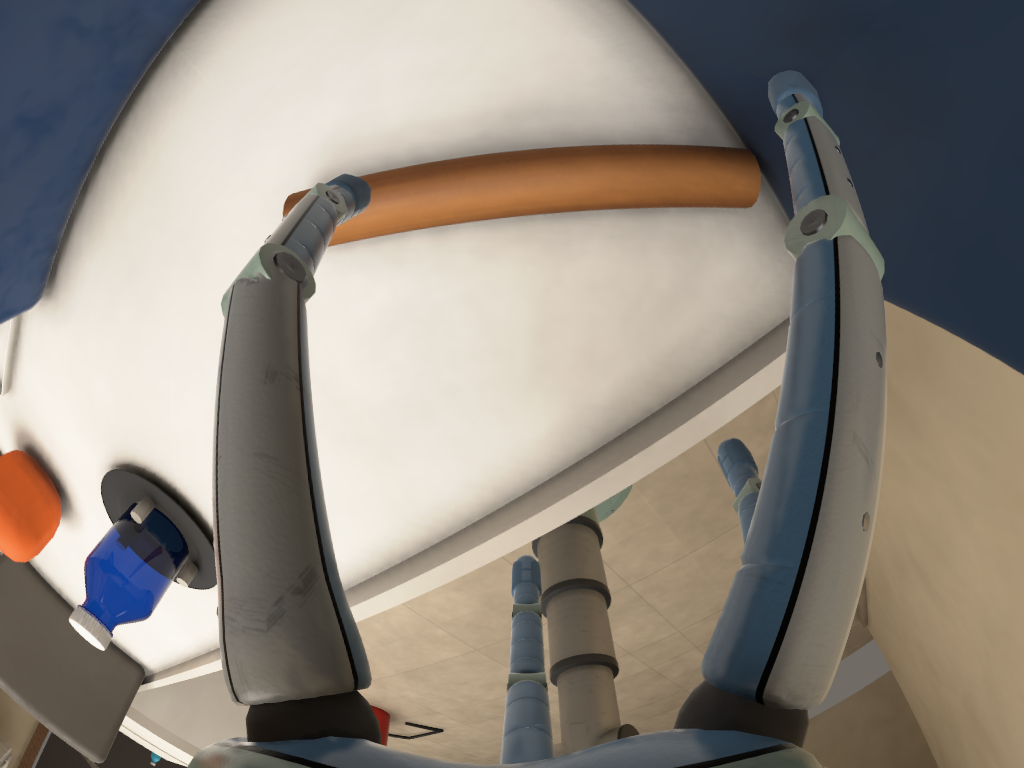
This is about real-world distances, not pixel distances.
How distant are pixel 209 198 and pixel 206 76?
88mm

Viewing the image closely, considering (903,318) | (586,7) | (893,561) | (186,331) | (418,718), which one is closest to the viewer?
(586,7)

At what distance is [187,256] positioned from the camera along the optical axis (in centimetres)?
23.9

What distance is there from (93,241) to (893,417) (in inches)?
59.51

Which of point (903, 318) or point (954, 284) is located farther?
point (903, 318)

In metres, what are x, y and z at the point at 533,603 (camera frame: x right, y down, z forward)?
(0.010, 0.101, 0.183)

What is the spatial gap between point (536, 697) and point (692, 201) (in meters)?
0.236

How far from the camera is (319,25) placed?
180 mm

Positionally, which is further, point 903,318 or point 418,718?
point 418,718

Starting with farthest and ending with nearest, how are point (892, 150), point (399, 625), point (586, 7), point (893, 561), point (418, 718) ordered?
point (418, 718)
point (399, 625)
point (893, 561)
point (586, 7)
point (892, 150)

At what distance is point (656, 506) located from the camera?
5.036ft

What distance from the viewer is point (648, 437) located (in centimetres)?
27.6

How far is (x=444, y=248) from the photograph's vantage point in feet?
0.803

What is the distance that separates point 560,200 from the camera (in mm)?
203

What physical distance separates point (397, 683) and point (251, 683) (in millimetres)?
2951

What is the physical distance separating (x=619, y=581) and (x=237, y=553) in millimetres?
1955

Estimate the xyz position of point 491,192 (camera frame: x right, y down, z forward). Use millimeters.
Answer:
(-10, -94, 199)

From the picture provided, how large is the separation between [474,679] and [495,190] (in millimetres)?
2690

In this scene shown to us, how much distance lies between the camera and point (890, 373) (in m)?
0.766

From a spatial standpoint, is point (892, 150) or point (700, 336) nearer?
point (892, 150)

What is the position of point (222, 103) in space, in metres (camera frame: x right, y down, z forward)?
(-0.188, -0.182, 0.196)

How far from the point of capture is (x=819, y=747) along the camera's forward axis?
9.463ft

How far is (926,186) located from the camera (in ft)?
0.295
